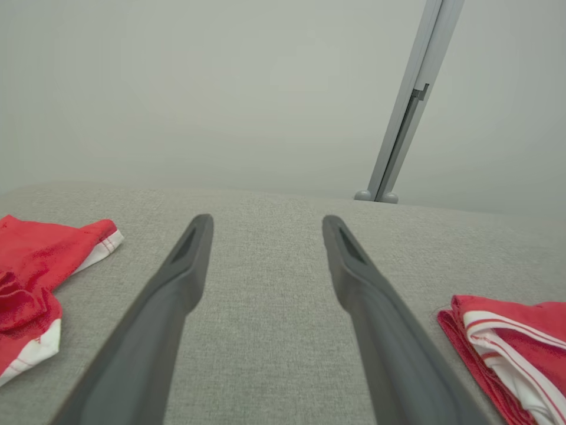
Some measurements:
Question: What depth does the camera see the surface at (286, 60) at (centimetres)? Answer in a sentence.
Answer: From the lens, the surface at (286, 60) is about 55.6 cm away.

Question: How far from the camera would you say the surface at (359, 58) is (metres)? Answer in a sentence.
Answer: The estimated depth of the surface at (359, 58) from the camera is 0.557 m.

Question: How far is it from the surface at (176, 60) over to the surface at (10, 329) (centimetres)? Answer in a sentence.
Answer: Measured in 3D, the distance from the surface at (176, 60) to the surface at (10, 329) is 52.8 cm.

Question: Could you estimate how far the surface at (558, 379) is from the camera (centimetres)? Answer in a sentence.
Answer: In camera coordinates, the surface at (558, 379) has a depth of 17.5 cm.

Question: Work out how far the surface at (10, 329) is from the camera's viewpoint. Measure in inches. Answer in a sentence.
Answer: From where the picture was taken, the surface at (10, 329) is about 7.2 in away.

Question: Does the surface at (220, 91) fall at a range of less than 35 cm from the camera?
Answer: no

